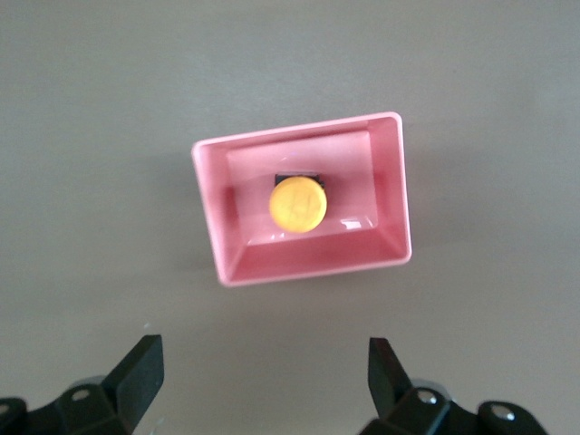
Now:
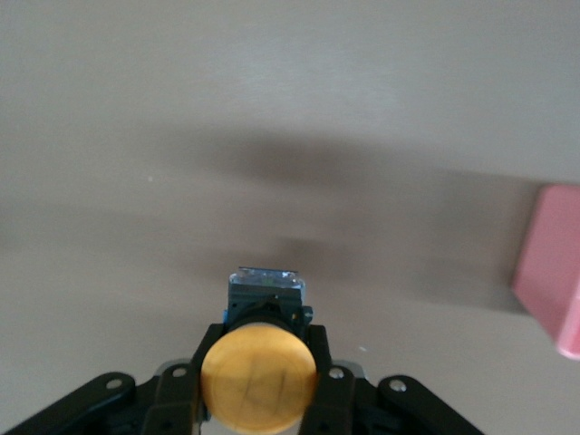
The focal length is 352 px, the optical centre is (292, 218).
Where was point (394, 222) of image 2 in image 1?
[121, 214]
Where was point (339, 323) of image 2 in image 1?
[115, 311]
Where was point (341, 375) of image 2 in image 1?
on the gripper
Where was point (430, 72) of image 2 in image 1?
[96, 89]
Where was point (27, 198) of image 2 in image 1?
out of view
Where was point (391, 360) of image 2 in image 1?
[171, 333]
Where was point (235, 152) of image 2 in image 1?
out of view
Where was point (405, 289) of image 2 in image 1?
[155, 268]
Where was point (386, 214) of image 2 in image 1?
[112, 209]
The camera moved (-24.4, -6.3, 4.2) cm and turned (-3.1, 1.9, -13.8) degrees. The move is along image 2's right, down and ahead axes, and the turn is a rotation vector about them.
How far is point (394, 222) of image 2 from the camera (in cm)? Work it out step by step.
Match in image 1: (121, 214)
Lens distortion: small
Without the rotation = (121, 214) rotated by (3.1, -1.9, 13.8) degrees = (114, 152)
Shift in x = 114 - 394 = -280 px
Pixels from centre = 114 - 292 = -178 px
Depth = (focal length · move right - pixels from centre · move ahead) / shift = (352 · (-24.4) - (-178) · 4.2) / (-280) = (-8588.8 - (-747.6)) / (-280) = -7841.2 / (-280) = 28.0 cm
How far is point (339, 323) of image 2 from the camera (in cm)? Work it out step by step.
Match in image 1: (115, 311)
Lens distortion: small
Without the rotation = (115, 311) rotated by (3.1, -1.9, 13.8) degrees = (87, 246)
Shift in x = 87 - 339 = -252 px
Pixels from centre = 87 - 292 = -205 px
Depth = (focal length · move right - pixels from centre · move ahead) / shift = (352 · (-24.4) - (-205) · 4.2) / (-252) = (-8588.8 - (-861)) / (-252) = -7727.8 / (-252) = 30.7 cm
